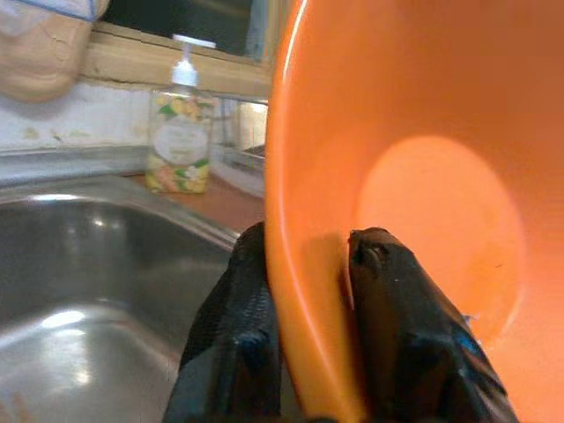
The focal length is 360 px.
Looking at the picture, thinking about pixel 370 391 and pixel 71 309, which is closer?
pixel 370 391

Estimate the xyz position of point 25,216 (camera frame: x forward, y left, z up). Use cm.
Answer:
(34.2, 24.8, -0.3)

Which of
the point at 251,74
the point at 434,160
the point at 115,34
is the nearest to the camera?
the point at 434,160

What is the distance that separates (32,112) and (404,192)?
440mm

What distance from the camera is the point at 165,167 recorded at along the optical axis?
0.427 m

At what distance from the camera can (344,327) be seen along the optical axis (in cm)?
7.7

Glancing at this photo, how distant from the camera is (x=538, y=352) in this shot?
12.4 centimetres

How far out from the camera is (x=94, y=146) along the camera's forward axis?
467 millimetres

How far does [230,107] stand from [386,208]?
49.5cm

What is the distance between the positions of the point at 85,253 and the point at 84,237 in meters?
0.018

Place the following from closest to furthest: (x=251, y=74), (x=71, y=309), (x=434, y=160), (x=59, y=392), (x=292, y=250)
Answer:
(x=292, y=250)
(x=434, y=160)
(x=59, y=392)
(x=71, y=309)
(x=251, y=74)

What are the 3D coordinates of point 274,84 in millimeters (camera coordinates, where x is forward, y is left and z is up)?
(66, 2, 24)

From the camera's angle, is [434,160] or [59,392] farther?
[59,392]

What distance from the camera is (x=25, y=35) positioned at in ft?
1.172

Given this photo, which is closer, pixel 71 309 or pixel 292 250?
pixel 292 250

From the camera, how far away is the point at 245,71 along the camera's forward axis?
68.1 centimetres

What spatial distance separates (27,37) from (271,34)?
1.557ft

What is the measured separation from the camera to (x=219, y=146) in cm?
59.5

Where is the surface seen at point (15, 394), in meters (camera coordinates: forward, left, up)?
(0.320, 0.240, -0.162)

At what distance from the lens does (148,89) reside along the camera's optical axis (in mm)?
507

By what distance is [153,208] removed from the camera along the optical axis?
1.252ft

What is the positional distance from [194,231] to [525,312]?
0.928 ft

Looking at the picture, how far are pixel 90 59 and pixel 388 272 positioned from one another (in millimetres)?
491
